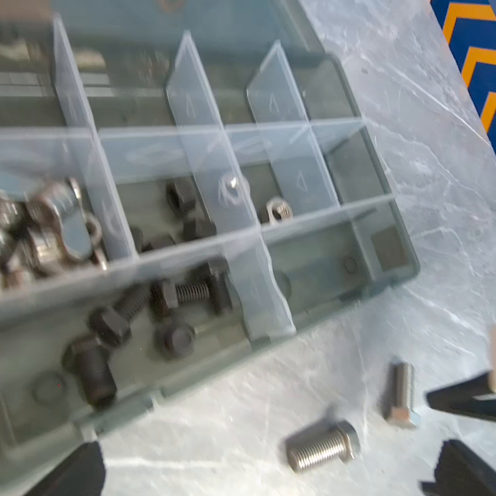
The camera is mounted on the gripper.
> To push the black bolt located at (176, 335) away from the silver screw located at (338, 442), should I put my hand on the left or right side of the black bolt located at (176, 335), as seen from the camera?
[a] right [b] left
[a]
> Dragging the mouse pointer from the silver screw located at (338, 442) to the black bolt located at (176, 335) in this image, which way would it move, left or right?
[a] right [b] left
[b]
